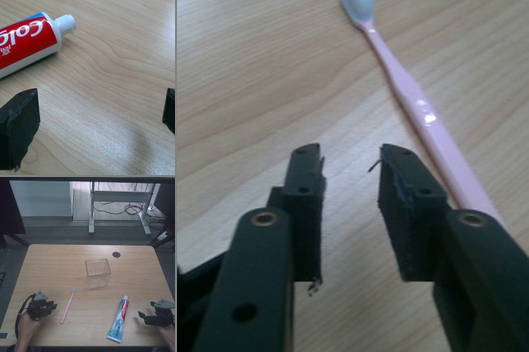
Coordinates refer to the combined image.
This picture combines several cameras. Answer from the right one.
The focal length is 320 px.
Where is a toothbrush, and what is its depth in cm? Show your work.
Location: (419, 110)
Edge pixels: (410, 118), (432, 105)
Apparent size = √((432 - 410)² + (118 - 105)²) = 26 px
Physical size ≈ 1.3 cm
Distance = focal length · physical size / apparent size = 320 · 1.3 / 26 = 16.0 cm
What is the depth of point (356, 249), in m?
0.129
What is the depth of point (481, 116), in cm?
16.4
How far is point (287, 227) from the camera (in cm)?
7.2
